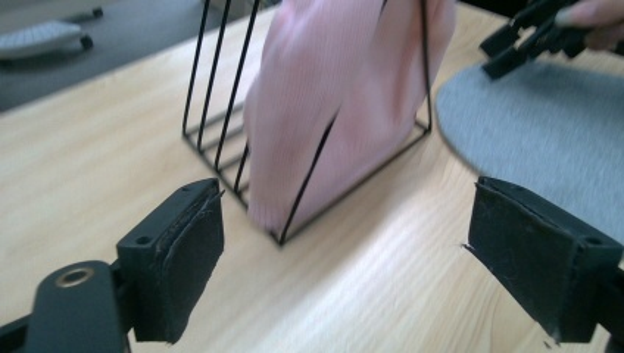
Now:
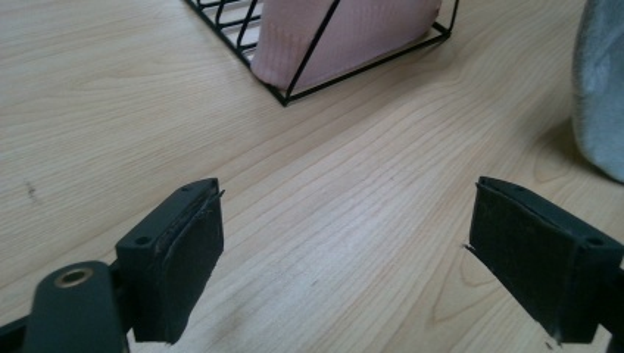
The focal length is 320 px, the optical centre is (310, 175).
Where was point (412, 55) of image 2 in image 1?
[396, 163]
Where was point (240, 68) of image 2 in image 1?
[239, 211]
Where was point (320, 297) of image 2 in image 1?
out of view
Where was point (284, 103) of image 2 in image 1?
[280, 247]
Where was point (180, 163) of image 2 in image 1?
[194, 328]
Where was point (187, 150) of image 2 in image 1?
[199, 313]
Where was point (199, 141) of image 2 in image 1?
[209, 301]
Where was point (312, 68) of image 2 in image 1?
[301, 209]
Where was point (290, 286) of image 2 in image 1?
out of view
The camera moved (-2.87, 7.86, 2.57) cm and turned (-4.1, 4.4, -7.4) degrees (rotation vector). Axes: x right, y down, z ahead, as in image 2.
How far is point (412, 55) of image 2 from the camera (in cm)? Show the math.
Same point in image 1: (396, 163)
Lens distortion: small
Corrected for the turn = (396, 163) rotated by (4.1, -4.4, 7.4) degrees = (373, 150)
Parallax in y = 150 - 55 = 95 px
Pixels from centre = 150 - 175 = -25 px
Depth = (focal length * move down - pixels from centre * move ahead) / parallax = (320 * 7.86 - (-25) * 2.57) / 95 = (2515.2 - (-64.25)) / 95 = 2579.45 / 95 = 27.2 cm
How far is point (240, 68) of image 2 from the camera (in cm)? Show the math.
Same point in image 1: (239, 211)
Lens distortion: small
Corrected for the turn = (239, 211) rotated by (4.1, -4.4, 7.4) degrees = (210, 177)
Parallax in y = 177 - 68 = 109 px
Pixels from centre = 177 - 175 = 2 px
Depth = (focal length * move down - pixels from centre * move ahead) / parallax = (320 * 7.86 - 2 * 2.57) / 109 = (2515.2 - 5.14) / 109 = 2510.06 / 109 = 23.0 cm
